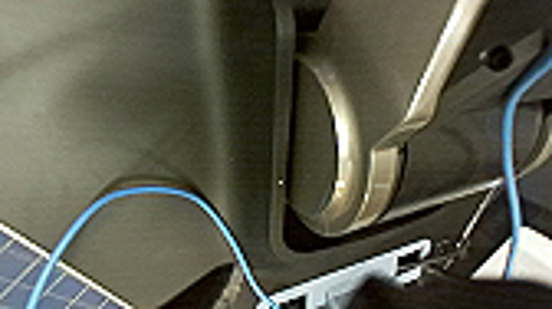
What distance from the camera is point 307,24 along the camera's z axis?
0.740 ft

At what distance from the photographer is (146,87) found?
6.73 inches

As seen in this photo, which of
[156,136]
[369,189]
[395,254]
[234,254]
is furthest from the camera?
[395,254]

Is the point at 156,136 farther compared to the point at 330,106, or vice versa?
the point at 156,136

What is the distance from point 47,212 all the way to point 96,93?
0.075 m

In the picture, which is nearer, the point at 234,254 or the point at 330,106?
the point at 330,106

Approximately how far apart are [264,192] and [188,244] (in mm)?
70

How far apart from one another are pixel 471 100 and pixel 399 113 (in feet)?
0.095

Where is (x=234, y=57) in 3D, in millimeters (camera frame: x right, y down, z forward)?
(-22, -63, 175)

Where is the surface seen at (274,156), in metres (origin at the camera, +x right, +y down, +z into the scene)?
(0.001, -0.004, 0.182)

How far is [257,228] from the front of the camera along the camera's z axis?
0.727ft

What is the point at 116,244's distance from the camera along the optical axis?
0.632 feet

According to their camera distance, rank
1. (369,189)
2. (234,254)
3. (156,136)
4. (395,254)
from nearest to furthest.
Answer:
(369,189) → (156,136) → (234,254) → (395,254)

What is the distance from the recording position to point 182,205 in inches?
7.94

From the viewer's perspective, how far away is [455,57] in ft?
0.374

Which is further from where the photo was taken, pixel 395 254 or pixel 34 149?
pixel 395 254

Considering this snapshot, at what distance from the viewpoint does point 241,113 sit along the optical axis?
0.187 meters

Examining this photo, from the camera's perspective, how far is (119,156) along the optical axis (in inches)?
6.95

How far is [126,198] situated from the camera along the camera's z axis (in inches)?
7.28

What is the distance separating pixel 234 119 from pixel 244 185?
47mm

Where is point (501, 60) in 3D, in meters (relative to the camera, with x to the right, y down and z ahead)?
(0.086, -0.039, 0.110)

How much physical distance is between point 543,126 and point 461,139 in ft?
0.252

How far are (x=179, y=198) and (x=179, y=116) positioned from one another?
56mm
